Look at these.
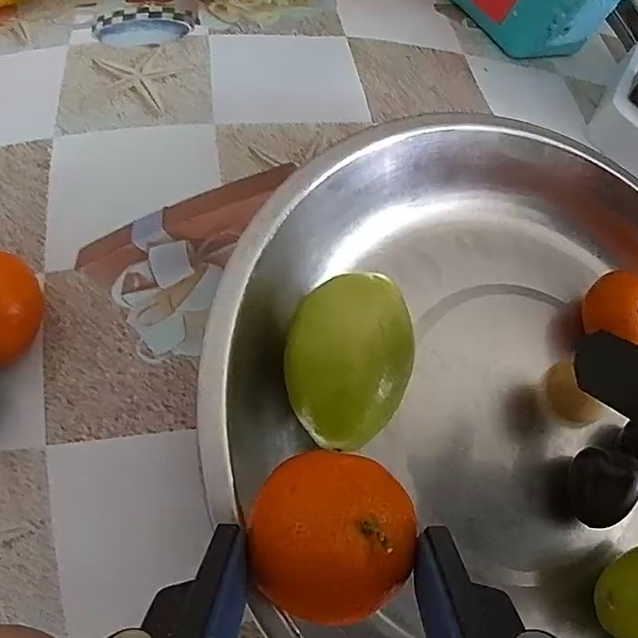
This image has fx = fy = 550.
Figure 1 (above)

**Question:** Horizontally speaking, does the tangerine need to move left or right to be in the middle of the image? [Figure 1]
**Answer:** left

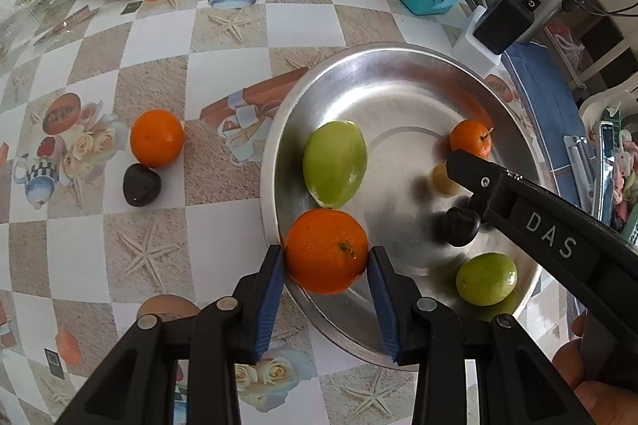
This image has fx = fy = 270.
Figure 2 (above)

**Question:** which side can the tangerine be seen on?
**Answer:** right

